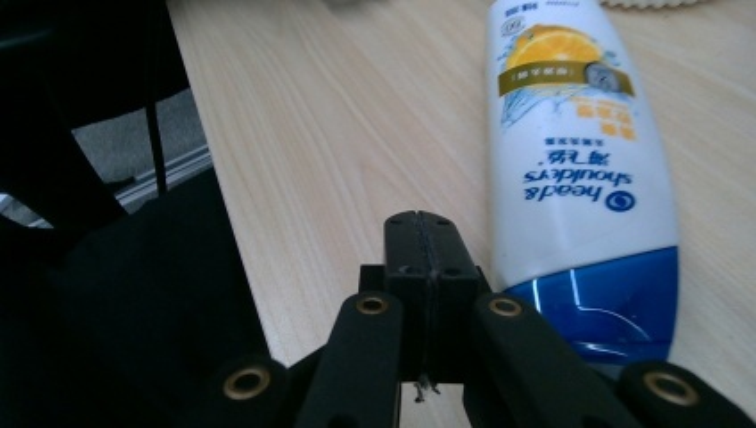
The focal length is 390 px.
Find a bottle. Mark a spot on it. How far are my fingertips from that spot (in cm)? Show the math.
Where the fingertips would meet: at (408, 236), depth ~ 11.2 cm
Bottle: at (583, 218), depth ~ 11.4 cm
Forward = object depth - fingertip depth = 11.4 - 11.2 = 0.2 cm
Right of the fingertips ~ 5.2 cm
Down from the fingertips ~ -0.5 cm
Total distance = sqrt(forward**2 + right**2 + down**2) = sqrt(0.2**2 + 5.2**2 + (-0.5)**2) = 5.2 cm
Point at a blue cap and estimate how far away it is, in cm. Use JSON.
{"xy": [607, 302], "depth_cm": 10.4}
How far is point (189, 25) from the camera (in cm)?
30.5
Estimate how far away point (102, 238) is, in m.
0.285
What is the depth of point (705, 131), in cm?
16.2
